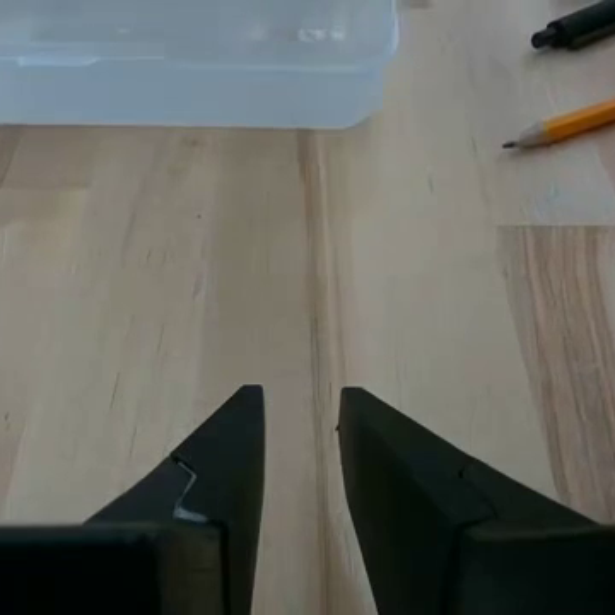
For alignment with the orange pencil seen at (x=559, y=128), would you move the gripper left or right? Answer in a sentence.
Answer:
Measured against the claw, the orange pencil seen at (x=559, y=128) lies right.
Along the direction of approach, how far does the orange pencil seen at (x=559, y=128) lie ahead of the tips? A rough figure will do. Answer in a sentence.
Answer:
The fingertips would come level with the orange pencil seen at (x=559, y=128) after a forward move of 0.11 meters.
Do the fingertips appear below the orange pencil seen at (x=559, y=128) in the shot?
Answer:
Yes.
